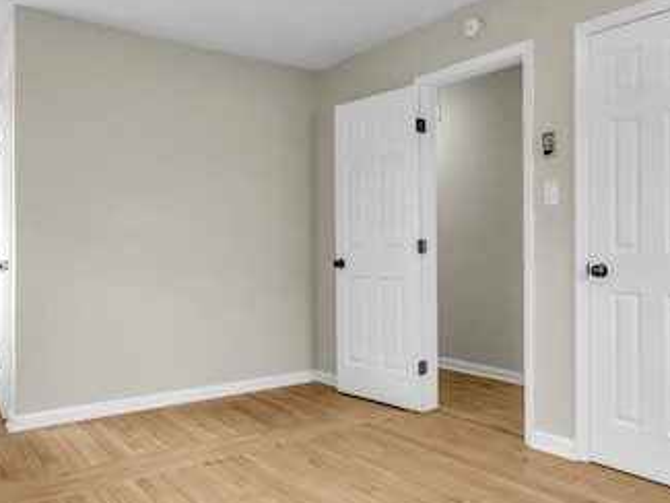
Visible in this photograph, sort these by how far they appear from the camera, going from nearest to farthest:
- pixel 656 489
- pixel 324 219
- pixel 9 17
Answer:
pixel 656 489 < pixel 9 17 < pixel 324 219

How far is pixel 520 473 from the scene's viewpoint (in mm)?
2843

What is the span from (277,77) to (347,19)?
3.37 ft

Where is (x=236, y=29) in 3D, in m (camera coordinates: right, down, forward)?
(-0.64, -1.44, 4.08)

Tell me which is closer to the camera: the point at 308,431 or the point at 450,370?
the point at 308,431

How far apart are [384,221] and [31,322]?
2.25 metres

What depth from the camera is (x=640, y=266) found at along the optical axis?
273cm

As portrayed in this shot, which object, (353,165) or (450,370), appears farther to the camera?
(450,370)

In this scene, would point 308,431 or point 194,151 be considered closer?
point 308,431

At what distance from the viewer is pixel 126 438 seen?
3.48 meters

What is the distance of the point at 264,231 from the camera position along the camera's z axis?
4687 millimetres

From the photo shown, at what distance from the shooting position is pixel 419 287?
12.9 feet

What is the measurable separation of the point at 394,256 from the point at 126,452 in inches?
77.7

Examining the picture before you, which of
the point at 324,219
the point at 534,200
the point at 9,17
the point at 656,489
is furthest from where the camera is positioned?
the point at 324,219

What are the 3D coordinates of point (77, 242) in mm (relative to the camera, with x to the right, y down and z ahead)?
(-1583, -55, 3869)

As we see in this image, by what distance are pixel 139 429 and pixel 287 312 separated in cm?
151

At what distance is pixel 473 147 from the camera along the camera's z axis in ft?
16.9

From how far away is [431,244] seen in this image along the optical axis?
395 cm

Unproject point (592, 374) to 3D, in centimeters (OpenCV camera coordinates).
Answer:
(124, 59, 292)

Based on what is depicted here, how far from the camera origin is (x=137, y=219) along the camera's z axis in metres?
4.10

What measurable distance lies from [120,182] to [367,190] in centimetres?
162

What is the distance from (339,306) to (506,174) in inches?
66.7

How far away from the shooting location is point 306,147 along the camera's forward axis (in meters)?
4.92
